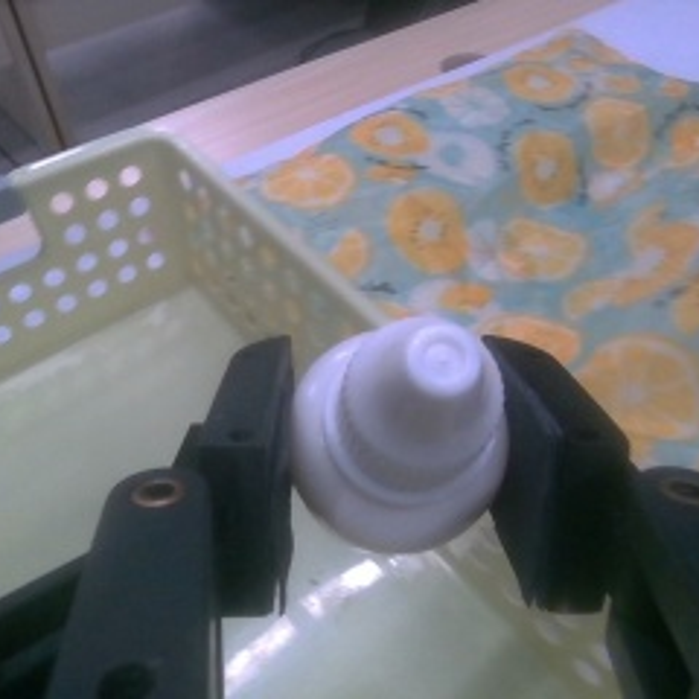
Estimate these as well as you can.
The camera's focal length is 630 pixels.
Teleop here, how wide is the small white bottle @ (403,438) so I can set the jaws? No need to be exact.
1 inch wide.
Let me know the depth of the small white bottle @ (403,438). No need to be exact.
3 inches from the camera.
